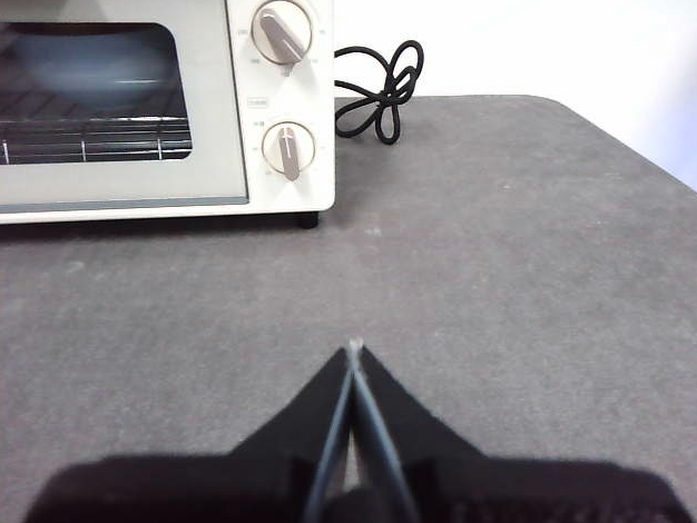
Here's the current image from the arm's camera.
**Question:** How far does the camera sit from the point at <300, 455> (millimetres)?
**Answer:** Estimated at 78 mm.

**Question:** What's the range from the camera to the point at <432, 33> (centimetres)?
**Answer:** The camera is 70.6 cm from the point at <432, 33>.

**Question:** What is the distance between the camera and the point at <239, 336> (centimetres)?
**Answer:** Somewhere near 30.5 cm.

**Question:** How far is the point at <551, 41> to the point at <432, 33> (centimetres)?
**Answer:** Roughly 17.7 cm.

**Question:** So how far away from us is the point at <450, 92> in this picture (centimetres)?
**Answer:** About 75.6 cm.

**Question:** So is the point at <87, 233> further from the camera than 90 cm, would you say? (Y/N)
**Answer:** N

